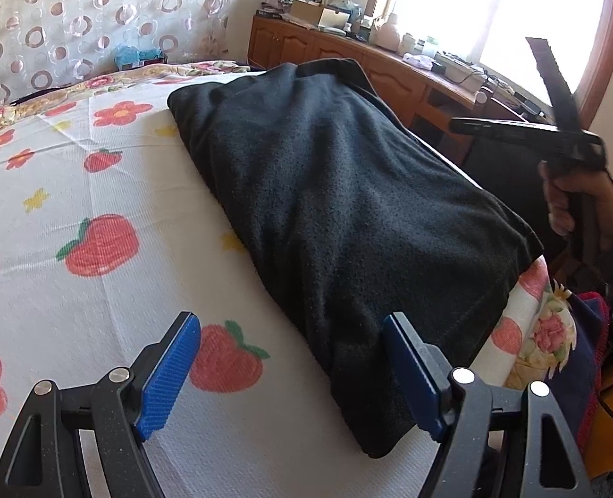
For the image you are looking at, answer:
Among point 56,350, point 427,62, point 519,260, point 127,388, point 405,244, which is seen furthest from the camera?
point 427,62

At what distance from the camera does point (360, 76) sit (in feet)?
0.964

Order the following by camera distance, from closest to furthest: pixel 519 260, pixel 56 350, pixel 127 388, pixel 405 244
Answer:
pixel 127 388, pixel 56 350, pixel 405 244, pixel 519 260

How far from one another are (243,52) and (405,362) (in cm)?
227.0

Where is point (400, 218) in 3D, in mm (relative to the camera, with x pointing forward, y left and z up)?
(166, -56, 18)

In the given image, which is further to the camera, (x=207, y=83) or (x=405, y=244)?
(x=207, y=83)

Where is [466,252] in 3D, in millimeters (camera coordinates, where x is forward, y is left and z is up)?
(158, -98, -2)

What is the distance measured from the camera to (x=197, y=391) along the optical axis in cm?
10.4

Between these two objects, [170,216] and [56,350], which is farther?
[170,216]

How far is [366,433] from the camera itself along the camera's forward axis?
0.098 m

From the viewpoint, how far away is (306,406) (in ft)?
0.366

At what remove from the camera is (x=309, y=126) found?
202 mm

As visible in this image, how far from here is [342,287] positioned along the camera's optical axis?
0.131 m

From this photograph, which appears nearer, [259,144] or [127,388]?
[127,388]

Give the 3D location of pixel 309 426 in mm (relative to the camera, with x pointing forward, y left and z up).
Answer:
(105, -2, -74)

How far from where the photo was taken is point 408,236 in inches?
6.17

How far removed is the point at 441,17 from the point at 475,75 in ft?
1.510

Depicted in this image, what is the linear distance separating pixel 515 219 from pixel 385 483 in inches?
8.43

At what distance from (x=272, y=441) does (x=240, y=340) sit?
4.8 cm

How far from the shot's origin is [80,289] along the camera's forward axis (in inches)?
4.53

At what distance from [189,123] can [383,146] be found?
6.10 inches

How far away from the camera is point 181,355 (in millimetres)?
93

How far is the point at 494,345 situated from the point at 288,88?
10.77 inches
